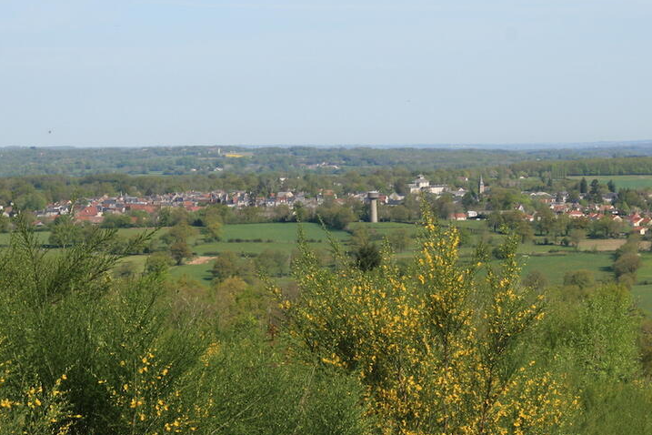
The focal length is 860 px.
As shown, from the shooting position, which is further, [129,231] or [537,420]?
[129,231]

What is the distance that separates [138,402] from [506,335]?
6.23 meters

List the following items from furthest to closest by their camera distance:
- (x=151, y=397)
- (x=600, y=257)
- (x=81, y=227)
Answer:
(x=600, y=257) > (x=81, y=227) > (x=151, y=397)

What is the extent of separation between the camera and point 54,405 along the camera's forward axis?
27.5 ft

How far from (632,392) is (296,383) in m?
16.4

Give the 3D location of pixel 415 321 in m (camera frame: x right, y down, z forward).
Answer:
(1.41, 1.65, 13.57)

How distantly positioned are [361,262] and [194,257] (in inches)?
1886

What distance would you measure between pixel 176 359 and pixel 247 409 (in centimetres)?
99

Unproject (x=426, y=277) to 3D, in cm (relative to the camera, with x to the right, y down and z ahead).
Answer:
(167, 99, 1413)

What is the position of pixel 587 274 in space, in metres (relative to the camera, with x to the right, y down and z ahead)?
(17.91, 3.89, 57.85)

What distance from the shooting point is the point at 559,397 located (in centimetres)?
1661

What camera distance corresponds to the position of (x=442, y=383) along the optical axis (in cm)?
1223

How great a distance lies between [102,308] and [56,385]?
1.98 m

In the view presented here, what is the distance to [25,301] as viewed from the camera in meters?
12.1

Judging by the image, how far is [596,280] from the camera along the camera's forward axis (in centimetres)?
5799

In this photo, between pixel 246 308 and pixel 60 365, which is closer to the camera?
pixel 60 365

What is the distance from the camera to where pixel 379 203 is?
226 feet

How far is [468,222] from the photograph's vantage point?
789 inches

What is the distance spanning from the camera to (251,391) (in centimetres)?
1041

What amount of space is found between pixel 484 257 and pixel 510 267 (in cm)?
78

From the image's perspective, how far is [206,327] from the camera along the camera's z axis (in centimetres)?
1383

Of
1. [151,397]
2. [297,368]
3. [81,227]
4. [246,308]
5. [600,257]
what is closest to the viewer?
[151,397]

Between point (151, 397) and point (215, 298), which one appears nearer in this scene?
point (151, 397)
